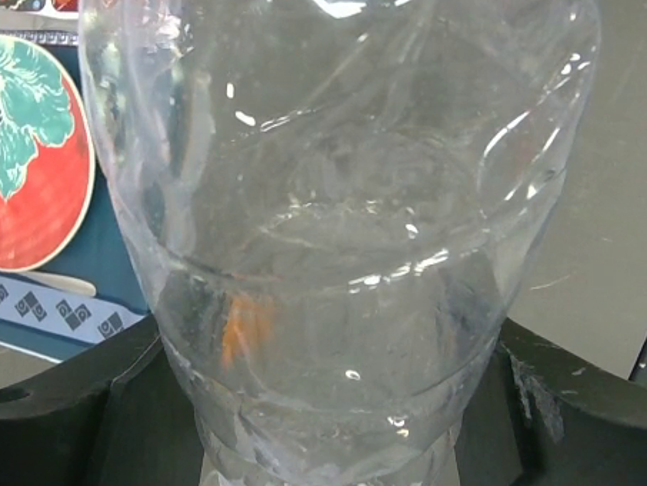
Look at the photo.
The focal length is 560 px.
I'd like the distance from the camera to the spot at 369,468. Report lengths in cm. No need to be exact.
10 centimetres
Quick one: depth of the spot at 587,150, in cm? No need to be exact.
37 centimetres
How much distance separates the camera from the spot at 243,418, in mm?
102 millimetres
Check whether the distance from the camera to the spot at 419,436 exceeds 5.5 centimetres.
Yes
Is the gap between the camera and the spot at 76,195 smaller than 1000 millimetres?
Yes
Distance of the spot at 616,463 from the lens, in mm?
61 millimetres
